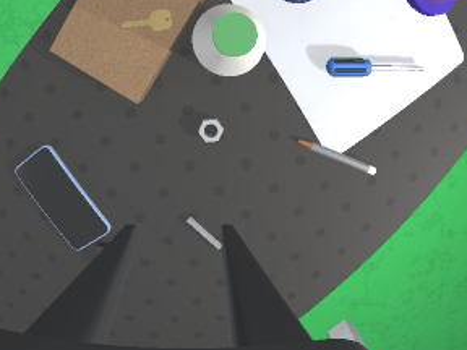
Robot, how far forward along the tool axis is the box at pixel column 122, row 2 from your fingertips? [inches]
Roughly 9.3 in.
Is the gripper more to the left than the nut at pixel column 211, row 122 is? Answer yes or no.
yes
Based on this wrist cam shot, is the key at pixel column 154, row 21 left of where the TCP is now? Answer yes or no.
yes
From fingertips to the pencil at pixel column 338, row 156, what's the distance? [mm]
The gap is 325 mm.
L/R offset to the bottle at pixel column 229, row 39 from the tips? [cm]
From here, 2.9 cm to the right.
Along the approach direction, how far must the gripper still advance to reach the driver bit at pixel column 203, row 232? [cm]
Something like 27.0 cm.
